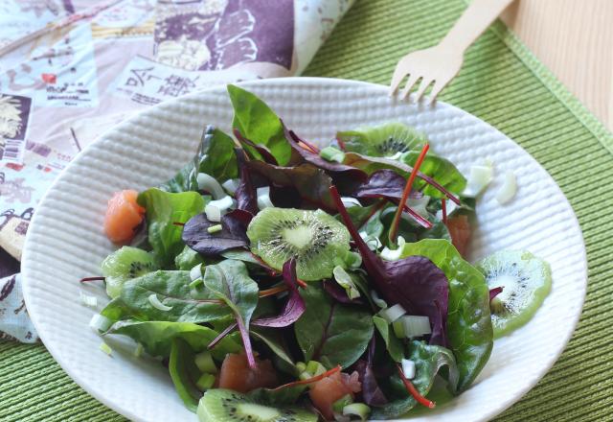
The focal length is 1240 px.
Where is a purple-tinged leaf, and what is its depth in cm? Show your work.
Location: (403, 276)
Opposite edges: (330, 192), (445, 316)
Size in pixels = √((445 − 330)² + (316 − 192)²) = 169 px
Physical size ≈ 7.2 cm
Distance = focal length × physical size / size in pixels = 1240 × 7.2 / 169 = 52.8 cm
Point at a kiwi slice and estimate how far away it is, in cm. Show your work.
Location: (299, 241)
Opposite edges: (247, 228), (349, 252)
Size in pixels = √((349 − 247)² + (252 − 228)²) = 105 px
Physical size ≈ 4.5 cm
Distance = focal length × physical size / size in pixels = 1240 × 4.5 / 105 = 53.1 cm
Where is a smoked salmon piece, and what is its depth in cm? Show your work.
Location: (123, 217)
Opposite edges: (118, 244), (128, 190)
Size in pixels = √((128 − 118)² + (244 − 190)²) = 55 px
Physical size ≈ 2.5 cm
Distance = focal length × physical size / size in pixels = 1240 × 2.5 / 55 = 56.4 cm
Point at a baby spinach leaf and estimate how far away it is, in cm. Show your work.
Location: (462, 308)
Opposite edges: (441, 241), (479, 371)
Size in pixels = √((479 − 441)² + (371 − 241)²) = 135 px
Physical size ≈ 5.8 cm
Distance = focal length × physical size / size in pixels = 1240 × 5.8 / 135 = 53.3 cm
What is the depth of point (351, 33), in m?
0.758
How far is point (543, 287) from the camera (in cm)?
54.8
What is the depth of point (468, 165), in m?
0.608
